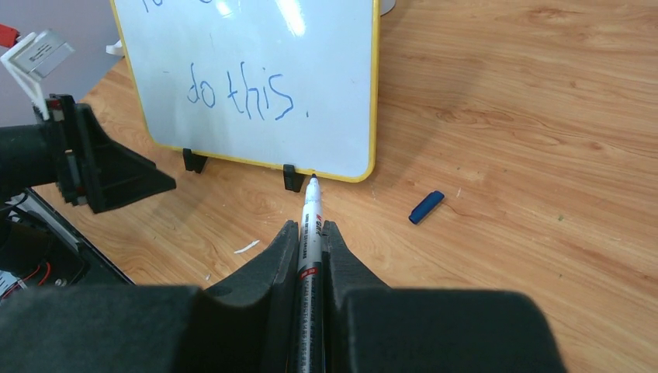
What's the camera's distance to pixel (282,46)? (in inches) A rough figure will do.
Roughly 13 inches from the viewpoint.
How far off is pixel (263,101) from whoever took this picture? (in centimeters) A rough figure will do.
It's roughly 37 centimeters from the lens.
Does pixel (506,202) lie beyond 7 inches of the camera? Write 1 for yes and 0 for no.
1
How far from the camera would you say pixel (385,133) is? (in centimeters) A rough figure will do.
Estimated at 41 centimeters.
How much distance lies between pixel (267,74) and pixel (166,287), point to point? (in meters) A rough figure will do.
~0.35 meters
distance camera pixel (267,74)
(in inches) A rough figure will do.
Its depth is about 14 inches.
